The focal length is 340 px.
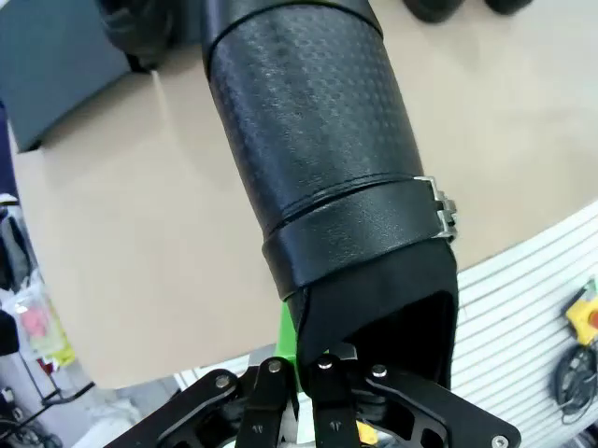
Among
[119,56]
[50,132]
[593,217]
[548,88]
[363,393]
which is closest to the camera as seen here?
[363,393]

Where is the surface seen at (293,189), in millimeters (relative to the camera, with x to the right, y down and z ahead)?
(-2, -12, 101)

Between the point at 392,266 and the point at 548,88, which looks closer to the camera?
the point at 392,266

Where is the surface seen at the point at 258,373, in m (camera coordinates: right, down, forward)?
(-0.014, 0.047, 0.104)

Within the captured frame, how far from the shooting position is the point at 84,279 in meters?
0.415

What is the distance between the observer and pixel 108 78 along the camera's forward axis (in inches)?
13.02

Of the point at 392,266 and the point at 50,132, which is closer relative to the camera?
the point at 392,266

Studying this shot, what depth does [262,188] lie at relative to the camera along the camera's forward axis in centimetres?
10.8

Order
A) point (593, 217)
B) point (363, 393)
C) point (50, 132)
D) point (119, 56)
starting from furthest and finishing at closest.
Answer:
point (593, 217)
point (50, 132)
point (119, 56)
point (363, 393)

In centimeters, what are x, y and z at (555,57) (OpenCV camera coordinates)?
(37.1, -25.1, 34.8)

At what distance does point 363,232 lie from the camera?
0.317 feet

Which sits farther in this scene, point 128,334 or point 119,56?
point 128,334

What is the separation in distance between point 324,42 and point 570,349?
74.1 centimetres

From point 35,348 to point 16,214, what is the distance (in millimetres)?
678

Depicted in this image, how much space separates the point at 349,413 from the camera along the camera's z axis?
0.269 feet

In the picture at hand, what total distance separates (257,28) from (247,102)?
0.027 metres

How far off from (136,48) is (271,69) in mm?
265

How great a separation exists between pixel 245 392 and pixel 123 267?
37.9 cm

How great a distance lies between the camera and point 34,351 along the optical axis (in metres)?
1.257

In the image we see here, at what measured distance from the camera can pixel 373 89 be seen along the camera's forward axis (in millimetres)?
106

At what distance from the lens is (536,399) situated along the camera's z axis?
519 mm

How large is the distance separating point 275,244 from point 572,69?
0.536 metres

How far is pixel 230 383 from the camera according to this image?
98 mm
